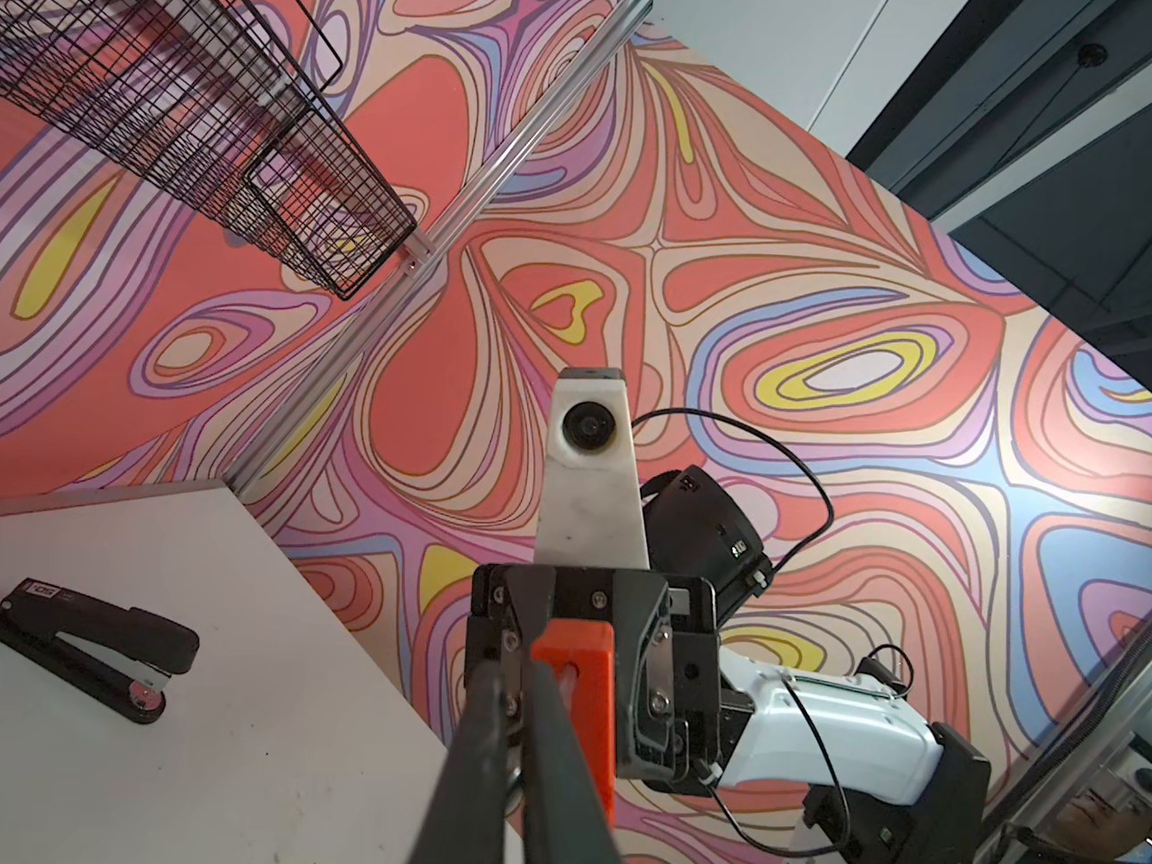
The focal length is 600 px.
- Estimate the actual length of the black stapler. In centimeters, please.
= 14.3
